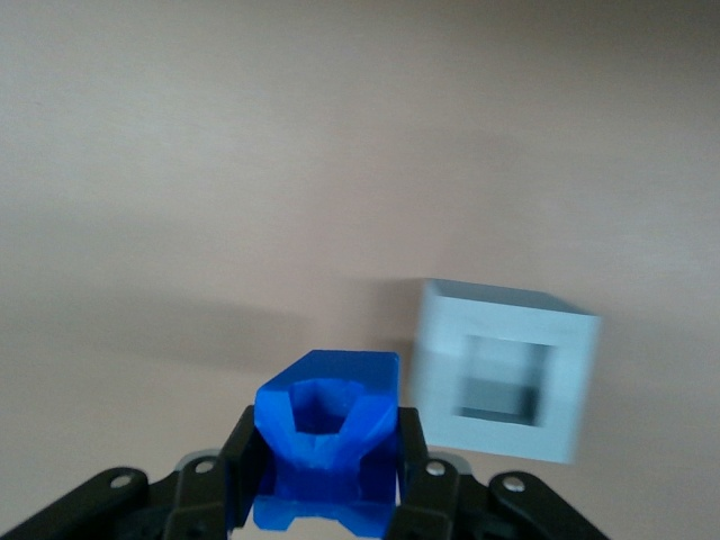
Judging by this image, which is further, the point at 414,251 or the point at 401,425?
the point at 414,251

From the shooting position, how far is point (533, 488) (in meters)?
0.096

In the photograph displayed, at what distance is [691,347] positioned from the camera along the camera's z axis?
32.3 centimetres

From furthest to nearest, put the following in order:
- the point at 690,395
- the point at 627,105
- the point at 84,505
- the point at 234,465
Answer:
1. the point at 690,395
2. the point at 627,105
3. the point at 234,465
4. the point at 84,505

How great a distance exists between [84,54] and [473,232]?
1.015 feet

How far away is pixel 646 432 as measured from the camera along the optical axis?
33.2 cm

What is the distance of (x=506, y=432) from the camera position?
25.6 centimetres

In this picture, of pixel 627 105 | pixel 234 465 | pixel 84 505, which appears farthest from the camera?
pixel 627 105

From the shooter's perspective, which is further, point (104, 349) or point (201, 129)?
point (104, 349)

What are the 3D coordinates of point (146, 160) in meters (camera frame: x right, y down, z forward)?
(-0.161, -0.082, 0.318)

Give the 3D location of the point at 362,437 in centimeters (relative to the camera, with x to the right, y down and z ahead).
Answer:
(-0.1, 5.0, 12.9)

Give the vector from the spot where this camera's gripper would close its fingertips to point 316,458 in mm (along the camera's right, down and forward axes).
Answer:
(-5, 2, -28)

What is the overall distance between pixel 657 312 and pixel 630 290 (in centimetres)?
2.7

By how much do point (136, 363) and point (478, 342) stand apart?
260 millimetres

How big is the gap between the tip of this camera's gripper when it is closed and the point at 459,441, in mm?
131

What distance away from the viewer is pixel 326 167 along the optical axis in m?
0.315

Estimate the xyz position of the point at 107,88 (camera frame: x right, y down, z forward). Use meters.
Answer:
(-0.187, -0.133, 0.312)

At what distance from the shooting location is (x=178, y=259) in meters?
0.326

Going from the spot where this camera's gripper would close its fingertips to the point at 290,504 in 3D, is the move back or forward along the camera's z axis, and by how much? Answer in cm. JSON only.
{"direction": "back", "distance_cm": 3.0}

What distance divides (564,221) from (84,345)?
37.7cm

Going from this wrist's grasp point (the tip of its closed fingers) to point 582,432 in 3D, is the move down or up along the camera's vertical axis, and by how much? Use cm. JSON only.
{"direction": "down", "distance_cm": 7.2}

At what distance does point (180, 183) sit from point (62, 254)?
0.356 feet

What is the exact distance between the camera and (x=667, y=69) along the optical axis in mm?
300

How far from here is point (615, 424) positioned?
33.2 cm

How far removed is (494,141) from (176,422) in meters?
0.324

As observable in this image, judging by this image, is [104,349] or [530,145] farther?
[104,349]

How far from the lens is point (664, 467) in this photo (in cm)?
33.4
